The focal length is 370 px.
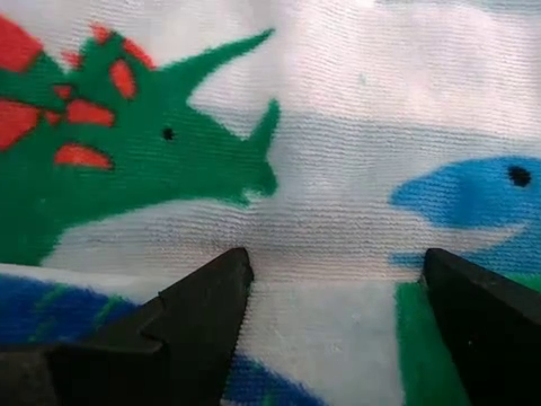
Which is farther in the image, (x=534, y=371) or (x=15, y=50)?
(x=15, y=50)

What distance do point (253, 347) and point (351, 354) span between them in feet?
0.087

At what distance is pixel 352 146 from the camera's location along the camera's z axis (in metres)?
0.109

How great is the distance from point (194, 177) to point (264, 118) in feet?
0.091

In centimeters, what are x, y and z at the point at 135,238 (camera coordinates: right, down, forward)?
(-3.9, 1.0, 11.0)

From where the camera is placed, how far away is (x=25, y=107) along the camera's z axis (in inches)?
4.65

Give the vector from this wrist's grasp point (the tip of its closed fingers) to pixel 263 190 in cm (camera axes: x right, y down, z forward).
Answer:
(-2.3, -2.3, 0.2)

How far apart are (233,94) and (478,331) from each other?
0.303 feet

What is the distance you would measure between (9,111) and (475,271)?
139mm

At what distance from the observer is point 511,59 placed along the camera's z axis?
0.115 metres

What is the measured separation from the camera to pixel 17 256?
11.1 centimetres

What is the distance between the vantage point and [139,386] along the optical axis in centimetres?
5.1

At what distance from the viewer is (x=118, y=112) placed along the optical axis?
4.63 inches

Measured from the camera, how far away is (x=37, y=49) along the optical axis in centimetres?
12.0

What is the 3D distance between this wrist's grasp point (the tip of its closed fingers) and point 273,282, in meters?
0.021

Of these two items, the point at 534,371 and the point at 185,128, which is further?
the point at 185,128

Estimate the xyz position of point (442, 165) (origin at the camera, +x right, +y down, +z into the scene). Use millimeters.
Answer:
(53, -12, 107)

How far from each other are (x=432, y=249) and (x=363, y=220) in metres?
0.021

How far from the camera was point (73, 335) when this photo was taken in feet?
0.333

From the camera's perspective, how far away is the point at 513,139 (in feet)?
0.356

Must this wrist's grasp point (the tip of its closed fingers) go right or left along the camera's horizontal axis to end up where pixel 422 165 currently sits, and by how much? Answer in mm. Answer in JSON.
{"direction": "right", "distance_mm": 25}

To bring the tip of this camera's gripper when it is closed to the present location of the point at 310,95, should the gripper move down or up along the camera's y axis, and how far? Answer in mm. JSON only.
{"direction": "up", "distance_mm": 52}

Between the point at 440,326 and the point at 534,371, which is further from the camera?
the point at 440,326

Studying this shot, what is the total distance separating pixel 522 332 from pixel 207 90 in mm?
103

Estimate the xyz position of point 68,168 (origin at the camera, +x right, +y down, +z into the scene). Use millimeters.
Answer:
(-60, -10, 115)
